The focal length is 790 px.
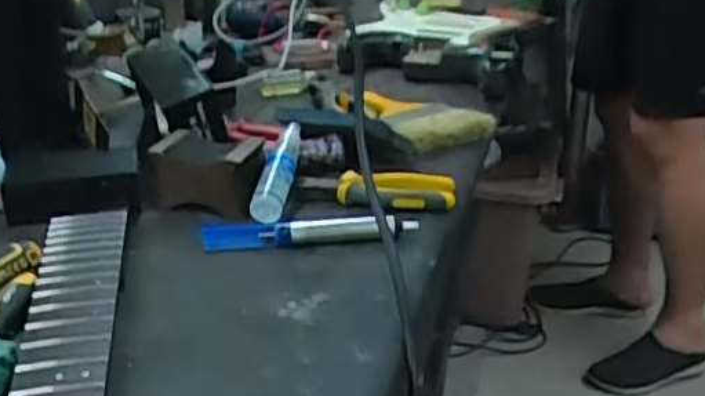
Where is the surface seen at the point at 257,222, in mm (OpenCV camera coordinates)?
(-83, 22, 679)

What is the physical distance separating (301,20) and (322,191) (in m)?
0.815

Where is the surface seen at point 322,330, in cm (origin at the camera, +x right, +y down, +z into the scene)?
(-2.1, 9.2, 54.3)

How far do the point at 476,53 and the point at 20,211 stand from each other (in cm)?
70.8

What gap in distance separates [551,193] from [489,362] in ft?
1.317

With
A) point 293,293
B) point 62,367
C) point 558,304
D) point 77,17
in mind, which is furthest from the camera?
point 558,304

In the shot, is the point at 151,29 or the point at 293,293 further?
the point at 151,29

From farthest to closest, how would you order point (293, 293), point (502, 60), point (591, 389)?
1. point (591, 389)
2. point (502, 60)
3. point (293, 293)

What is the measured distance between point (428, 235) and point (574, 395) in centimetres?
117.1

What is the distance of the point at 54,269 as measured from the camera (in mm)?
572

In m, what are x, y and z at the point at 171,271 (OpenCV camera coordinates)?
(-0.142, 0.057, 0.608)

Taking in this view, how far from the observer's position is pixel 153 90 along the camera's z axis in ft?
2.673

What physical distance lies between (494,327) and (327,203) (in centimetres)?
119.9

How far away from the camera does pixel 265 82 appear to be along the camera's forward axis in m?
1.076

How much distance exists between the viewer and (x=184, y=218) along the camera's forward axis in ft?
2.310

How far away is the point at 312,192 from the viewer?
742 mm

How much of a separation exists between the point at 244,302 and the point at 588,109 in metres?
1.872

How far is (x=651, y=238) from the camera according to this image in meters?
2.264

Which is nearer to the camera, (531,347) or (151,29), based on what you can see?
(151,29)

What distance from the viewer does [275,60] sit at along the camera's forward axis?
128.9cm

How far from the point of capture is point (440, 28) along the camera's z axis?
3.968ft

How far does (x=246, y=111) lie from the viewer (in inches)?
41.96

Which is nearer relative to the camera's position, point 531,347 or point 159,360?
point 159,360
